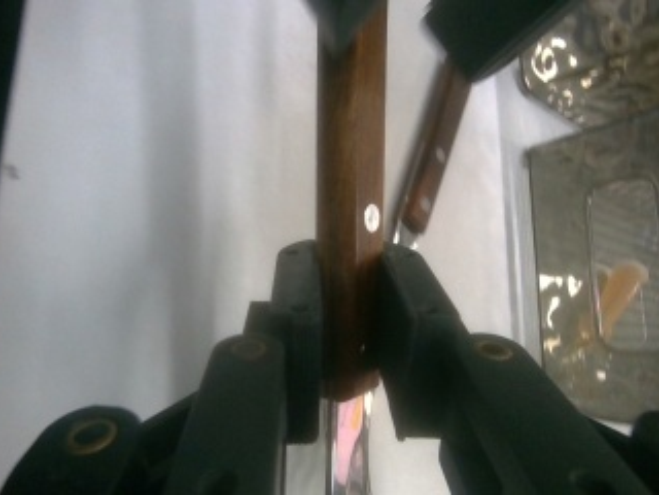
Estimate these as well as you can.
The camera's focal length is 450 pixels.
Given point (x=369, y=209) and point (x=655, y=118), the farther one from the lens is point (x=655, y=118).
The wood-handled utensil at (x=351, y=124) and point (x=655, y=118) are 0.211 metres apart.
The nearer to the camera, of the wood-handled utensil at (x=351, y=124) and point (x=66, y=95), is the wood-handled utensil at (x=351, y=124).
